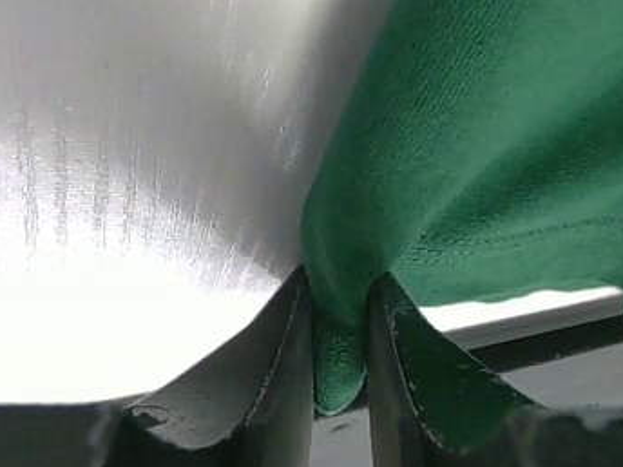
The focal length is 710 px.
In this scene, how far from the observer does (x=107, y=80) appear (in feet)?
0.296

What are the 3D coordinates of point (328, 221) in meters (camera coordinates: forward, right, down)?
(0.126, 0.003, -0.002)

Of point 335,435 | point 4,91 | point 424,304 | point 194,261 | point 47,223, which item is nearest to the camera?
point 4,91

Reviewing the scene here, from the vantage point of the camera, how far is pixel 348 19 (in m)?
0.096

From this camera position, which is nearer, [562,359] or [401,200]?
[401,200]

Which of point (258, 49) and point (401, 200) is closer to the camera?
point (258, 49)

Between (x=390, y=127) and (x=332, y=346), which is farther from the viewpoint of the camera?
(x=332, y=346)

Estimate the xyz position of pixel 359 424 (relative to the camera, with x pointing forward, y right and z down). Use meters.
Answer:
(0.227, 0.015, 0.059)

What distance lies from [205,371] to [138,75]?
0.126ft

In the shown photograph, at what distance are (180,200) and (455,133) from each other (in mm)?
46

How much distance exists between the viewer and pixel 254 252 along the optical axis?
5.26 inches

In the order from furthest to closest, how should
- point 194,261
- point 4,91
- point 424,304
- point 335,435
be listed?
point 335,435 > point 424,304 > point 194,261 > point 4,91

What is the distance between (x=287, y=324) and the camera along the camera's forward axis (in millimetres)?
108

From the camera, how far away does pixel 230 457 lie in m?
0.050

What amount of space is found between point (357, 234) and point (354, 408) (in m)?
0.101

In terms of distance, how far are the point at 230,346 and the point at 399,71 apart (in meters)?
0.046

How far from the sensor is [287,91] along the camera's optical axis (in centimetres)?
10.2

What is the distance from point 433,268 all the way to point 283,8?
80mm

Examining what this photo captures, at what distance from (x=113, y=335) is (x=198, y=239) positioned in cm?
3.2

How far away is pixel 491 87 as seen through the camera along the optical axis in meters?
0.112

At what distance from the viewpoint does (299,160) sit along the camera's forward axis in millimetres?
118

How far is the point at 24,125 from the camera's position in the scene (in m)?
0.092

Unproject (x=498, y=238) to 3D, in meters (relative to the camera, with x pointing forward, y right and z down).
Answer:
(0.154, 0.040, 0.001)
